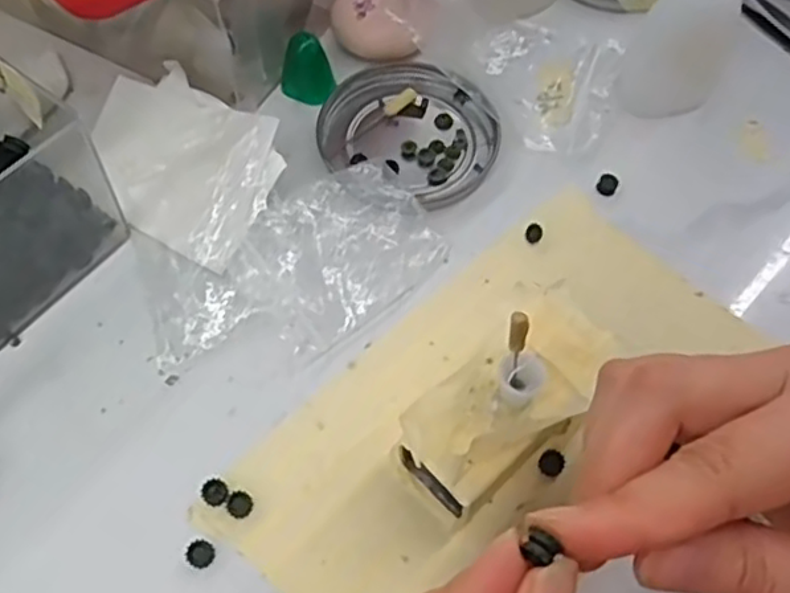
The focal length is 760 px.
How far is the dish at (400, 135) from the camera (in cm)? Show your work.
Edges: (330, 94), (494, 163)
True span ≈ 8.0 cm
Span in the image = √((494 − 330)² + (163 − 94)²) = 178 px
Distance from the camera = focal length × true span ÷ span in the image = 760 × 8.0 ÷ 178 = 34.2 cm
